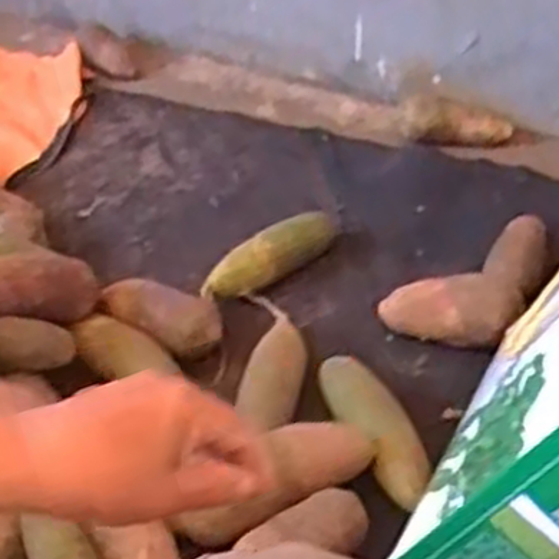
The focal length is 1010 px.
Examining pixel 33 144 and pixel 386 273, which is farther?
pixel 33 144

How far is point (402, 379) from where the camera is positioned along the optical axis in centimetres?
105.5

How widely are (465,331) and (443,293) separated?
0.151 feet

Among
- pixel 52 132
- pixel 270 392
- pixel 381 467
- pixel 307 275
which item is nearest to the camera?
pixel 381 467

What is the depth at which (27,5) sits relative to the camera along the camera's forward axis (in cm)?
162.8

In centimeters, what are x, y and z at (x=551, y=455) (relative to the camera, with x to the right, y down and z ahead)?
(17.0, 11.0, 63.3)

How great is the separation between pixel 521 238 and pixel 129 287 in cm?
43.9

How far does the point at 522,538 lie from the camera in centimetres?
67.5

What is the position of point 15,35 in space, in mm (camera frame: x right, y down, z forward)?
(-412, -379, 1602)

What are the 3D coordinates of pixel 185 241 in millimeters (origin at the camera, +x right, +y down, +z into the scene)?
(-116, -46, 1260)

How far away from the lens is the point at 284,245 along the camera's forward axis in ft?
3.777

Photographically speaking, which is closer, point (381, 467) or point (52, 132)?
point (381, 467)

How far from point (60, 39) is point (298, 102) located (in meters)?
0.391

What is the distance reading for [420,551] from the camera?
732 millimetres

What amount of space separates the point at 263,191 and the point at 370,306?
272mm

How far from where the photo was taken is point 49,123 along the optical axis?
144.8 cm

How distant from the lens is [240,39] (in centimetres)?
150.0

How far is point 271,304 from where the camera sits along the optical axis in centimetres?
110.6

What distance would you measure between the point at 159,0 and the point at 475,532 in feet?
3.444

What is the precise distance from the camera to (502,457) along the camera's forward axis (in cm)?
67.9

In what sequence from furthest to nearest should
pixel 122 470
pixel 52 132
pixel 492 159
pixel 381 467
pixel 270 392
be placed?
1. pixel 52 132
2. pixel 492 159
3. pixel 270 392
4. pixel 381 467
5. pixel 122 470

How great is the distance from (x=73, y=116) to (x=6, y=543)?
2.462 feet

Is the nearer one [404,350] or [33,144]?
[404,350]
